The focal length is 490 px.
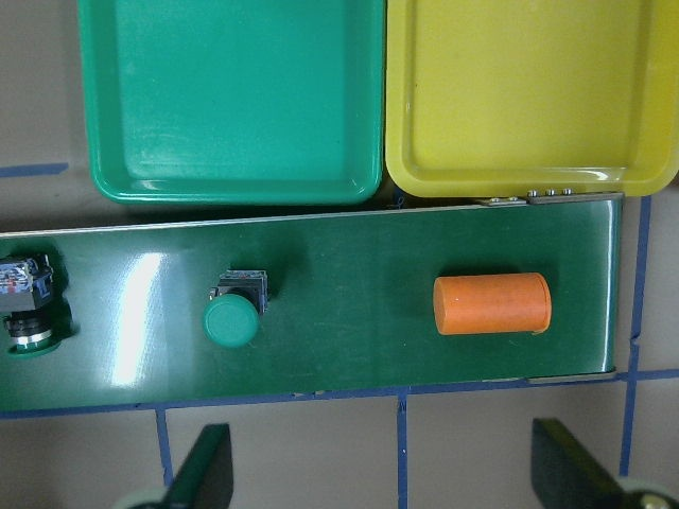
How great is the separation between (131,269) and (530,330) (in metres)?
0.32

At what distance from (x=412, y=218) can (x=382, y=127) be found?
3.46 inches

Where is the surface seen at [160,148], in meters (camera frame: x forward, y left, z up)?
(0.441, 0.162, 0.094)

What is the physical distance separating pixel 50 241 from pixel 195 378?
16.0cm

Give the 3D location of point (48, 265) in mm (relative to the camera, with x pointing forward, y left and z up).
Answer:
(393, 234, -9)

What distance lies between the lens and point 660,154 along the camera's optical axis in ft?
1.43

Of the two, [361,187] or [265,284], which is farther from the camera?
[361,187]

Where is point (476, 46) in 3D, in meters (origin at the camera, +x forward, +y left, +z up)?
(0.433, -0.119, 0.183)

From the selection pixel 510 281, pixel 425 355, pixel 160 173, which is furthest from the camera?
pixel 160 173

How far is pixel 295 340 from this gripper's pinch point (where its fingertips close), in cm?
25.7

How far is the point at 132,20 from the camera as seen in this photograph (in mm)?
420

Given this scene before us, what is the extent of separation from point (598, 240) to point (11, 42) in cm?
52.6

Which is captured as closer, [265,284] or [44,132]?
[265,284]

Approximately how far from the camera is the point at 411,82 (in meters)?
0.43

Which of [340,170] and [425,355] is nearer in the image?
[425,355]

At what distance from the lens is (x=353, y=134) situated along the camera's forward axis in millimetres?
444

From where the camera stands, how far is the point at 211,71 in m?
0.43

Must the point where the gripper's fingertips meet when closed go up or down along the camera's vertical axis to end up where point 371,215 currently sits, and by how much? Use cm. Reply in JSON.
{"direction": "up", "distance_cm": 8.9}

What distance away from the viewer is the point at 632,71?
439 millimetres

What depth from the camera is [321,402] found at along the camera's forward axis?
1.628 ft

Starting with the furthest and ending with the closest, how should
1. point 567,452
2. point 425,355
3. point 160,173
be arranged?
1. point 160,173
2. point 425,355
3. point 567,452

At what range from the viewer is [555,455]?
5.05 inches

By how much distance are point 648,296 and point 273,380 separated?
0.37m

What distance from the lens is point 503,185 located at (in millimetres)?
430

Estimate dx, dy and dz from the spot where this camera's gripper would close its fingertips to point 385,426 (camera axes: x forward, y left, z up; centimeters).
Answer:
(34.3, -3.3, -11.8)

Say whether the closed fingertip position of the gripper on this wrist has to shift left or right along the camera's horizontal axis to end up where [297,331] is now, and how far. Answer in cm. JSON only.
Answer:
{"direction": "left", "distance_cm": 4.8}

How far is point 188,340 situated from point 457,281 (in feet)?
0.74
